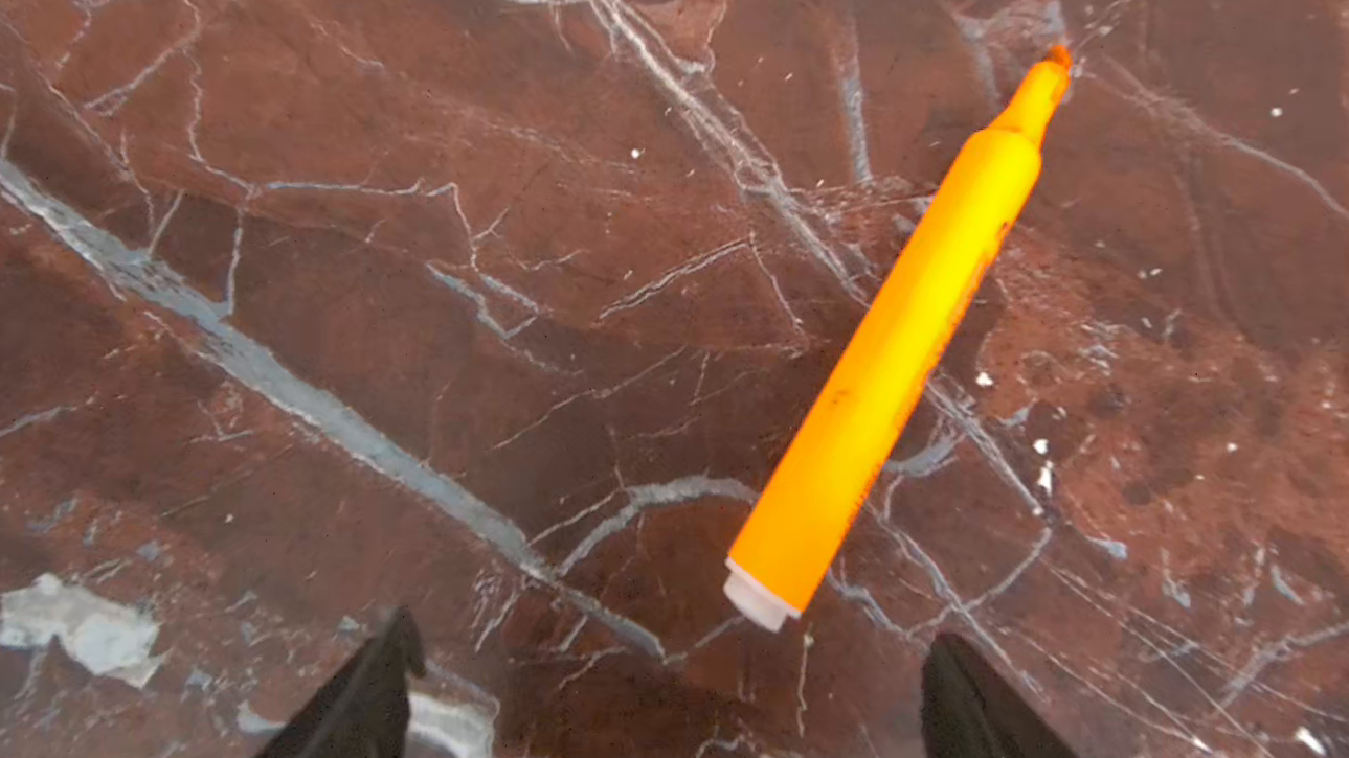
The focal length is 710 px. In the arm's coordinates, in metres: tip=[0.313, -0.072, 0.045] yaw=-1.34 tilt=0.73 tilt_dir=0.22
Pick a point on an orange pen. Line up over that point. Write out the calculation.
Orange pen: at (790, 537)
Going straight down, the gripper lands at: (658, 625)
Error right in the image ≈ 0.023 m
Error up in the image ≈ 0.015 m
Image right, in the arm's axes = (cos(yaw), sin(yaw)) = (cos(-1.34), sin(-1.34)) = (0.229, -0.973)
Image up, in the arm's axes = (-sin(yaw), cos(yaw)) = (0.973, 0.229)
Move = error right · image right + error up · image up = 0.023 · (0.229, -0.973) + 0.015 · (0.973, 0.229) = (0.020, -0.019) m
Goal = tip + move = (0.313, -0.072) + (0.020, -0.019) = (0.333, -0.091) m
Length of the move = √(0.020² + (-0.019)²) = 0.028 m
Lined up before the move (within 0.02 m)? 0.028 ≥ 0.02, so no
